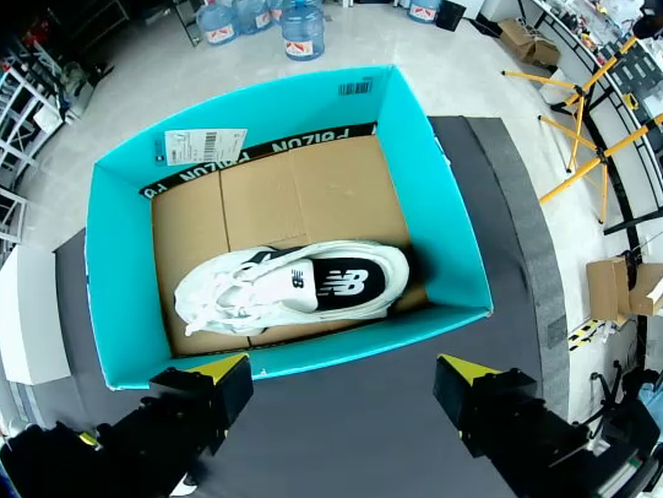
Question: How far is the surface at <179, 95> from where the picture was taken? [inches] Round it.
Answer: about 54 in

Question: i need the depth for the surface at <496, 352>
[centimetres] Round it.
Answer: about 32 cm

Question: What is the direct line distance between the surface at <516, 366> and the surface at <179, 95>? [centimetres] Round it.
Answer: about 218 cm

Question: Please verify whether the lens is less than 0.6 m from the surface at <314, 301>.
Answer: yes

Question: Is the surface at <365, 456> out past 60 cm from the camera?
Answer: no

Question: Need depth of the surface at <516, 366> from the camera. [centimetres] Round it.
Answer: about 31 cm

